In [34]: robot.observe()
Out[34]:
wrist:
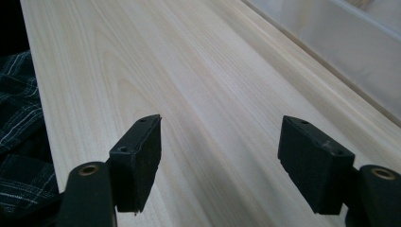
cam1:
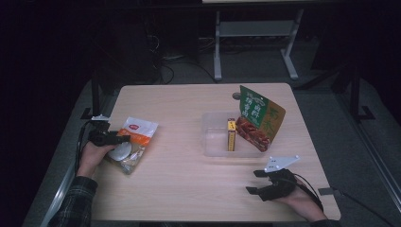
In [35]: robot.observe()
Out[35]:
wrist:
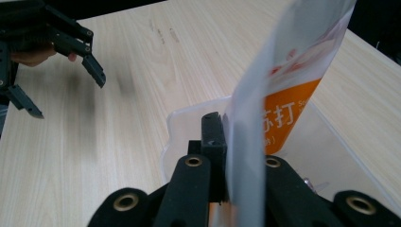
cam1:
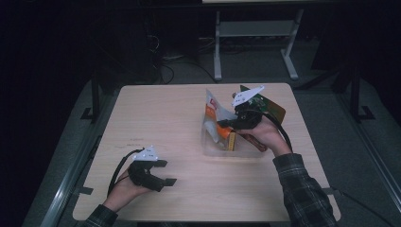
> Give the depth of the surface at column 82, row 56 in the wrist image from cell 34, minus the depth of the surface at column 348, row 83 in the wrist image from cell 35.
-10.6cm.
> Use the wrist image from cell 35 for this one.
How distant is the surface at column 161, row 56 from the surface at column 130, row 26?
12.5cm.
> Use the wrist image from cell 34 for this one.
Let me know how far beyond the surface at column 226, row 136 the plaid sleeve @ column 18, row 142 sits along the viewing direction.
5.1cm.
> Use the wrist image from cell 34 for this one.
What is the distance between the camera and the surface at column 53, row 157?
15.3cm.
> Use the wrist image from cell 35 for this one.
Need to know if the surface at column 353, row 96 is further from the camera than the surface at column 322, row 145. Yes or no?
Yes.
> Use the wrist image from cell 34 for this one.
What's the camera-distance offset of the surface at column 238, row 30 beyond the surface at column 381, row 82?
6.7cm.
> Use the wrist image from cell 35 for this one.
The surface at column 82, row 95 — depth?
32.4cm.
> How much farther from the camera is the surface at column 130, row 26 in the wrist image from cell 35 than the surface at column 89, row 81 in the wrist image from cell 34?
24.2cm.
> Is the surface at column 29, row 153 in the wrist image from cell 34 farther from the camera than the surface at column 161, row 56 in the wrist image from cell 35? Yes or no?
No.
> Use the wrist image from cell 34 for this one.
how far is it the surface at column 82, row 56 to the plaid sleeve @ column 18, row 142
10.0cm.
